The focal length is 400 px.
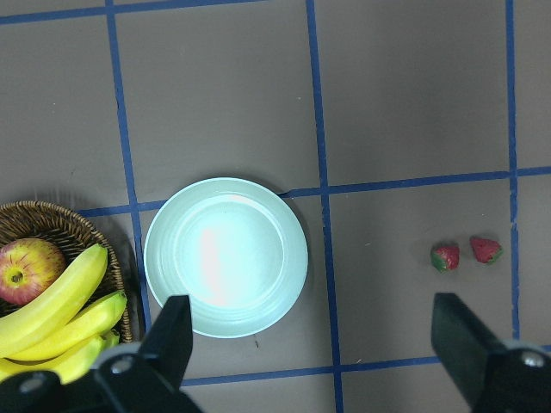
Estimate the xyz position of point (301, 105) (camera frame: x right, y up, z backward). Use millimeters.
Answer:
(24, 122, -492)

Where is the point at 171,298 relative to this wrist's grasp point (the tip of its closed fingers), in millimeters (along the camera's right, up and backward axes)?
(-50, 6, 19)

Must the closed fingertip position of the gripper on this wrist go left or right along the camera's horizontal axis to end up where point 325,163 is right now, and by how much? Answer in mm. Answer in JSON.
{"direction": "right", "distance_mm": 42}

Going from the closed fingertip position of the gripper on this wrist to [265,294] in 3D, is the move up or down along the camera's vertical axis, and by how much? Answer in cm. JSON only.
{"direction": "down", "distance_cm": 7.4}

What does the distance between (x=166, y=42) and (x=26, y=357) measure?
1.298ft

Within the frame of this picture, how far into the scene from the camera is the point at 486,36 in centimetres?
48.8

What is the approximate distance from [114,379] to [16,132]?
19.73 inches

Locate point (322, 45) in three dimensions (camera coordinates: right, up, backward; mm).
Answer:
(48, 193, -485)

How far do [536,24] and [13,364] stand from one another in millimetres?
735

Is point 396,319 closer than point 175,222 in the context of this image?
No

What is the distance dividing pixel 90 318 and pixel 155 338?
15.29 inches

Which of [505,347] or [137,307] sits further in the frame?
[137,307]

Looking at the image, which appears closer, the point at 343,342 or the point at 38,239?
the point at 38,239

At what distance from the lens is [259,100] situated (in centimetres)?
49.0

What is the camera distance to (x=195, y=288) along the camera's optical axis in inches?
19.91

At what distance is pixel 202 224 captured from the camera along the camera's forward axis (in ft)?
1.629

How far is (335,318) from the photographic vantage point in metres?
0.523

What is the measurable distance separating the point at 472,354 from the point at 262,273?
40.1 cm

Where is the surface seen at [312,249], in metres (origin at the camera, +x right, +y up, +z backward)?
(0.038, -0.057, -0.513)

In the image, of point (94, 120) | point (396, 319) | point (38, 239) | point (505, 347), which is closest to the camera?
point (505, 347)

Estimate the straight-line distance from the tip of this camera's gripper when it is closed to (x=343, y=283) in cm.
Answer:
37.1

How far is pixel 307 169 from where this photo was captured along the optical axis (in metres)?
0.501

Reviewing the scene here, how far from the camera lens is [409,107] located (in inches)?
19.51

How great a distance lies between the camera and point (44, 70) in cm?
48.0

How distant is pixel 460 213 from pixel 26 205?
523 millimetres

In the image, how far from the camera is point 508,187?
510 mm

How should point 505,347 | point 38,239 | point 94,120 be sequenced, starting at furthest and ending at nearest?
point 94,120 > point 38,239 > point 505,347
